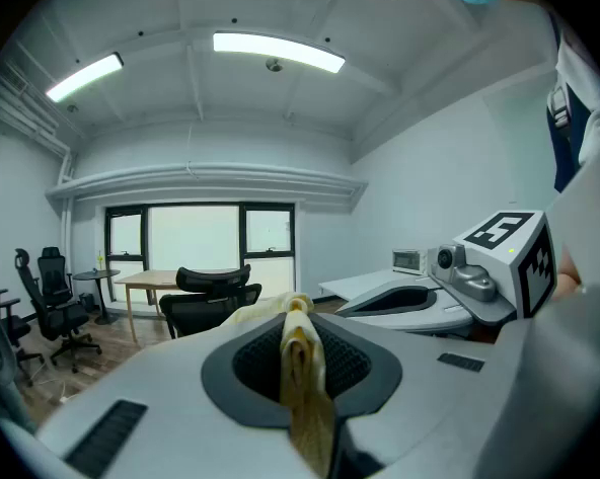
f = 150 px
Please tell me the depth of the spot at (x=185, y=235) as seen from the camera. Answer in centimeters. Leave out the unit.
232.8
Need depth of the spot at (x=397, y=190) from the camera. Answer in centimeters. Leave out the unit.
195.8
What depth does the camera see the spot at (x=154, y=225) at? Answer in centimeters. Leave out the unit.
212.0
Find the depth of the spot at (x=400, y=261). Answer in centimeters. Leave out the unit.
158.7
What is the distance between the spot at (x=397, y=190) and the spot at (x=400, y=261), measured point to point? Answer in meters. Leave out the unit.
1.061
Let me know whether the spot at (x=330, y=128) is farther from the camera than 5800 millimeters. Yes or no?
no
